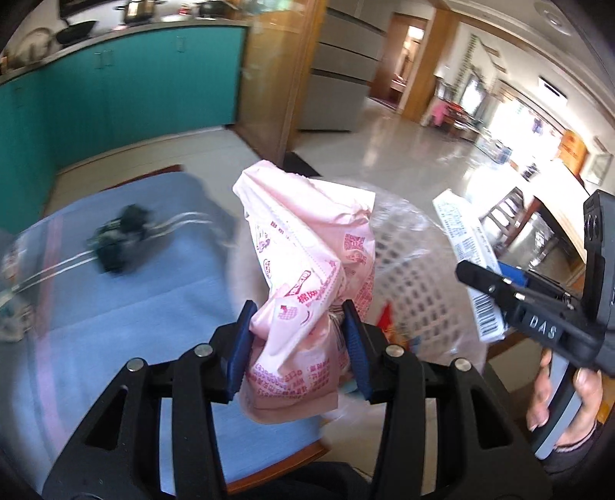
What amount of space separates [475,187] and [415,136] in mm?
1049

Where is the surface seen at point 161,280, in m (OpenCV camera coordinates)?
(-0.133, 0.032, 0.202)

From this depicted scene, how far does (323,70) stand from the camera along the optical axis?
127.5 centimetres

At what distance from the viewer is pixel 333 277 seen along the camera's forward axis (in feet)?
0.333

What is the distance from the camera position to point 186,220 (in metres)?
0.253

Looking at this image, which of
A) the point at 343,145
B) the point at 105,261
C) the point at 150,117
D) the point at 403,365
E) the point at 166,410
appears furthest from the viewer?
the point at 343,145

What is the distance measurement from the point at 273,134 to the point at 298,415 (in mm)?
1214

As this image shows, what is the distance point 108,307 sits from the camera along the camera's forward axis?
0.169m

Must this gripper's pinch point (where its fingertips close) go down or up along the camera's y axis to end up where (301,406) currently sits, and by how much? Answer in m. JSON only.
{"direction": "down", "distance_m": 0.040}

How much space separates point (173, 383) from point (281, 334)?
0.153ft

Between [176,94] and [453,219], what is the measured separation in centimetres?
151.9

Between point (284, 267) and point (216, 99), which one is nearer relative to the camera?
point (284, 267)

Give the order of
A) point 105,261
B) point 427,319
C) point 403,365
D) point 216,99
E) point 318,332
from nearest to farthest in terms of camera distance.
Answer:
1. point 403,365
2. point 318,332
3. point 105,261
4. point 427,319
5. point 216,99

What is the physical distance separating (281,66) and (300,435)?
4.052 ft

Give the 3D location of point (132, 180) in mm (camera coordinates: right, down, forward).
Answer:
(-255, -103, 289)

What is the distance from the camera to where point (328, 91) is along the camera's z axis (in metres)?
1.419

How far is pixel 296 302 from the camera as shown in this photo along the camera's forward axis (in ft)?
0.318

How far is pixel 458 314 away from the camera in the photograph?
229 mm

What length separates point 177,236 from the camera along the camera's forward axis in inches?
9.32

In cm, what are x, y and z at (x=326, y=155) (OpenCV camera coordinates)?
(19.2, -61.4, 148.3)

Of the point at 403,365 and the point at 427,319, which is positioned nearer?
the point at 403,365

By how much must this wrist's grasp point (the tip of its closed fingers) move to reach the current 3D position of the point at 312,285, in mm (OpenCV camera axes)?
(6, -18, -29)

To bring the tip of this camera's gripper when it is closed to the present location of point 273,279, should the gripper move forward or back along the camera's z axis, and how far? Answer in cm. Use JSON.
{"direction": "back", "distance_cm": 1.9}

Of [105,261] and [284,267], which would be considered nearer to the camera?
[284,267]

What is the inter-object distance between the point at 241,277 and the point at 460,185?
8.025ft

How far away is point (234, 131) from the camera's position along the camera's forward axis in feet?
4.783

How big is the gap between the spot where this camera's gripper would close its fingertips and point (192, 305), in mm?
113
